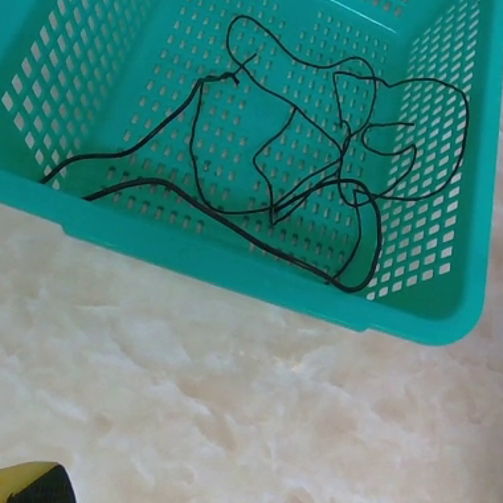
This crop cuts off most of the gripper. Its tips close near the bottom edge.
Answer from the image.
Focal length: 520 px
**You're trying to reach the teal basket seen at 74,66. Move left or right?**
Left

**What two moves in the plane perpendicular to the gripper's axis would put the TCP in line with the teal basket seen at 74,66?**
141mm left and 64mm up

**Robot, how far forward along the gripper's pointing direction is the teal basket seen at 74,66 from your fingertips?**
242mm

